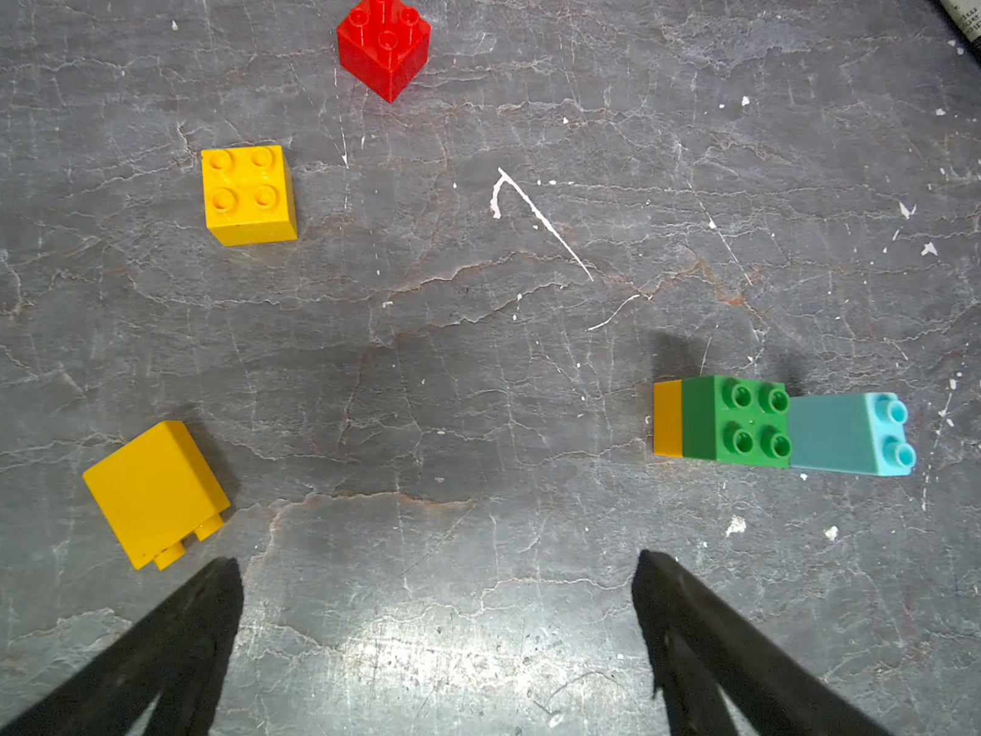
Does the end effector need a leftward or rightward shift to align with the upright yellow brick located at 245,194? Answer: left
Estimate how far the tipped yellow brick located at 153,490 sits to the left or right of the gripper tips. Answer: 0.103 metres left
If I wanted my jaws lined up with the light blue brick located at 851,432, how far would I slide sideways? Answer: 0.176 metres right
Should you shift left or right to be lined up with the red brick located at 385,45? Answer: left
